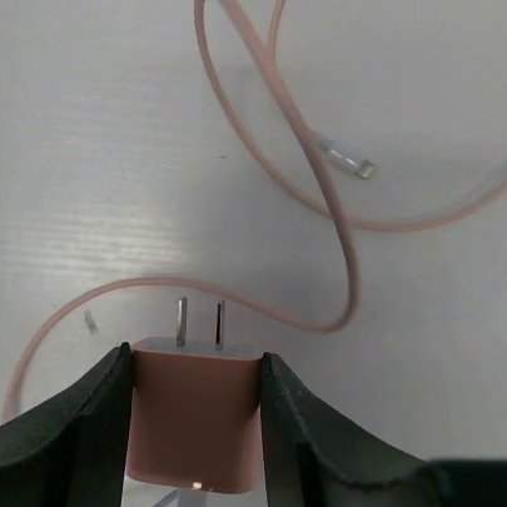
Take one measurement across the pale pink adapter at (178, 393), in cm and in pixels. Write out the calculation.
True span: about 3.5 cm
Opposite edges: (134, 391), (258, 398)
Span in the image = sqrt((258 - 134)^2 + (398 - 391)^2) = 124 px
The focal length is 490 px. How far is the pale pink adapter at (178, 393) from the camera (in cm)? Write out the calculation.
Depth = focal length * true span / span in the image = 490 * 3.5 / 124 = 13.8 cm
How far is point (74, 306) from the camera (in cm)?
20.7
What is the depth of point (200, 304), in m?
0.21
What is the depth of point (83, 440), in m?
0.09
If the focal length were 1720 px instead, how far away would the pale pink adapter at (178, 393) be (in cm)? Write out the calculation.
Depth = focal length * true span / span in the image = 1720 * 3.5 / 124 = 48.5 cm
